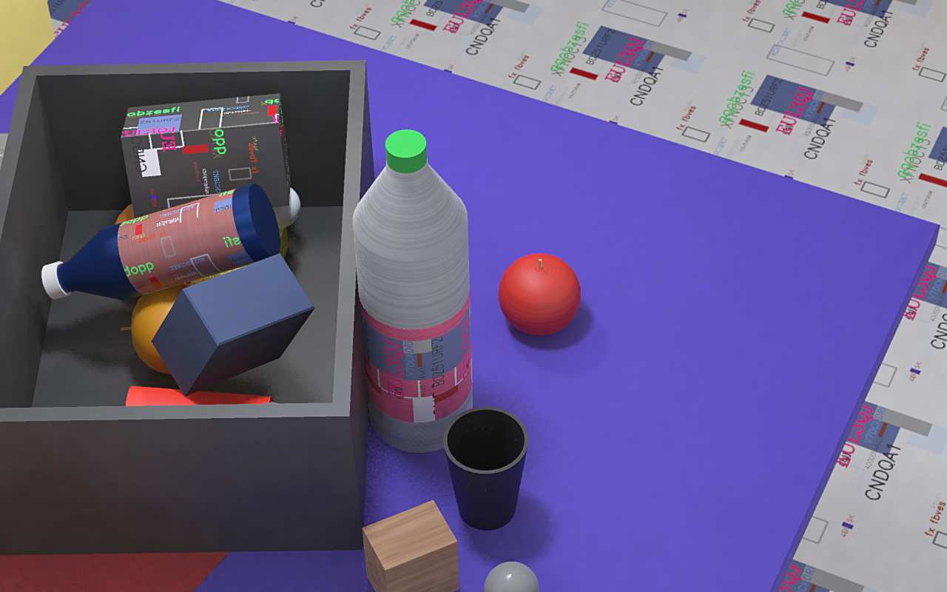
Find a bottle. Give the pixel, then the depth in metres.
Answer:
(413, 298), 1.497 metres

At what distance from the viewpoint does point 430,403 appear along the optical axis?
159.1 cm

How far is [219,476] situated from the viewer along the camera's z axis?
1.50 meters

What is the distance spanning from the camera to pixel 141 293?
164.2 centimetres

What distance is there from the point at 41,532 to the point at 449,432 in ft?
1.09

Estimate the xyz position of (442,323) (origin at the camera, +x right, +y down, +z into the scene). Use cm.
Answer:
(-2.4, 2.2, 152.7)

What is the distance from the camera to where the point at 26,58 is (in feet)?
7.19

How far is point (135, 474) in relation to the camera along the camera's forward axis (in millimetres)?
1496

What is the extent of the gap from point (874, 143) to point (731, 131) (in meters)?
0.23

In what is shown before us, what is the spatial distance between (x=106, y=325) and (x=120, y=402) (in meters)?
0.09

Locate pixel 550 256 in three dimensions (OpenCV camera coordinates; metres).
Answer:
(0.067, -0.034, 1.702)

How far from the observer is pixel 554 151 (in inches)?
74.06

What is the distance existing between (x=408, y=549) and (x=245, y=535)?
0.15 meters

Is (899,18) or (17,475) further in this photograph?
(899,18)

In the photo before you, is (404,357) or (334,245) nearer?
(404,357)

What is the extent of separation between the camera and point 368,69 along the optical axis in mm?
1966

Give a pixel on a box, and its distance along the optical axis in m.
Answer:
[205, 151], 1.666 m

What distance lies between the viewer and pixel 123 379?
1.69 m

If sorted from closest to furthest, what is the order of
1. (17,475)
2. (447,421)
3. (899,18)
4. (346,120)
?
(17,475), (447,421), (346,120), (899,18)
